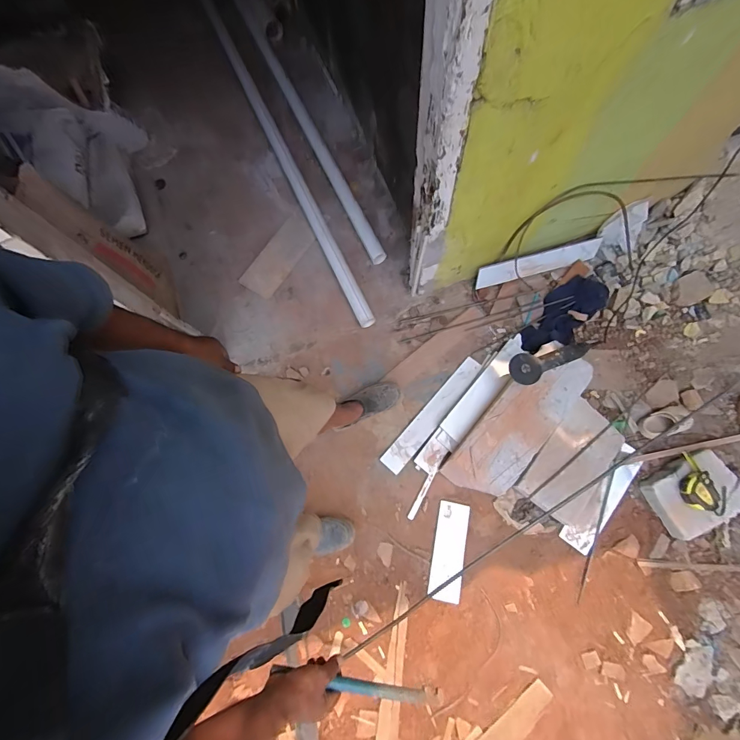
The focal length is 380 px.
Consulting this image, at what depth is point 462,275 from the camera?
1400 mm

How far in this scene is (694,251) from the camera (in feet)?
4.511

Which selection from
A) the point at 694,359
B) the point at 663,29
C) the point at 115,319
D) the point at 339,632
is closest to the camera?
the point at 115,319

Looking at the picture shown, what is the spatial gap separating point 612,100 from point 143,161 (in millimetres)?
1756

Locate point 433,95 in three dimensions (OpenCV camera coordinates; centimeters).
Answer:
(12.4, -53.8, 74.4)

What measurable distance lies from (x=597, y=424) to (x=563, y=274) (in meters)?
0.576

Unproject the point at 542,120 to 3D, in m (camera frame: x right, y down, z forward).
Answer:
(0.373, -0.541, 0.823)

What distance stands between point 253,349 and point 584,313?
1219mm

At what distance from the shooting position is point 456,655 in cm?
112.3

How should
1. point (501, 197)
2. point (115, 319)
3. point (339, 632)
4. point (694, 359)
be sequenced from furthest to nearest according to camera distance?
point (694, 359)
point (339, 632)
point (501, 197)
point (115, 319)

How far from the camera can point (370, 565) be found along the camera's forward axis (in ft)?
3.971

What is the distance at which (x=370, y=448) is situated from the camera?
1327mm

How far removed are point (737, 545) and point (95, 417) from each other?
172.0cm

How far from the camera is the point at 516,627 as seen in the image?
1146 mm

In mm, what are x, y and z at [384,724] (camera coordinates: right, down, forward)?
(42, 1020, 1091)

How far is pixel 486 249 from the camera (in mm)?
1284

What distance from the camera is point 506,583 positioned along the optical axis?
1.180 m

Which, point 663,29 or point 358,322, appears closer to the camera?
point 663,29

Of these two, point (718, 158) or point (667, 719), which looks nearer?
point (667, 719)

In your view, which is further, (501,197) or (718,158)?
(718,158)

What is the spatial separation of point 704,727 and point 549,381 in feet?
3.473

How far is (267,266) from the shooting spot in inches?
60.50

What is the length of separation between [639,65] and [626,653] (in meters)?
1.521
